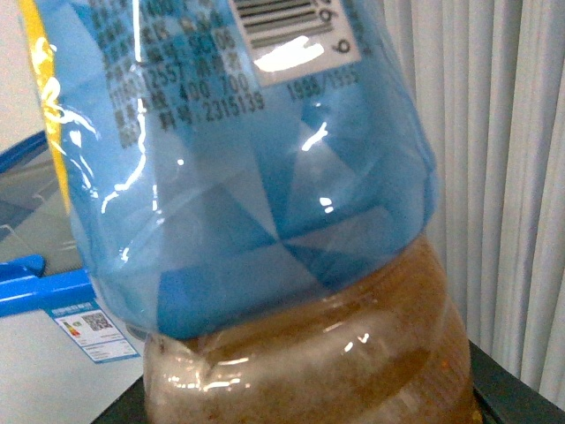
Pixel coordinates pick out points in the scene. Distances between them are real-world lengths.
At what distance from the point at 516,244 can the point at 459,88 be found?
234 millimetres

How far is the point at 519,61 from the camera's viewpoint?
387 millimetres

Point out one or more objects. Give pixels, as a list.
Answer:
- drink bottle (266, 177)

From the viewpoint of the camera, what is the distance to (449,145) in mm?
575

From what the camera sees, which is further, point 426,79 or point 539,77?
point 426,79

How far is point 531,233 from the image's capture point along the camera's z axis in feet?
1.498

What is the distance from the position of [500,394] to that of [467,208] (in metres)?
0.590

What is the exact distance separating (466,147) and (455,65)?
0.120 meters

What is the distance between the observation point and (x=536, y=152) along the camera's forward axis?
1.329 ft

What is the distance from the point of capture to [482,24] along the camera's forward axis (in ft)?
1.362

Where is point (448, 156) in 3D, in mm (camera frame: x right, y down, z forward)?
(279, -101, 591)

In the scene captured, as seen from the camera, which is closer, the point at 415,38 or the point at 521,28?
the point at 521,28

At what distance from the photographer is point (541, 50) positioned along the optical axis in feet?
1.184

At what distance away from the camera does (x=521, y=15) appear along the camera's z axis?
367 millimetres

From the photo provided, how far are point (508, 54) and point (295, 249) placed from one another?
0.450 metres

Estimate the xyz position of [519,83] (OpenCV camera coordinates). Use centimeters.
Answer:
(27.2, -15.3, 39.9)

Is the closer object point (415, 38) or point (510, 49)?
point (510, 49)

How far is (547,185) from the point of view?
0.412 m
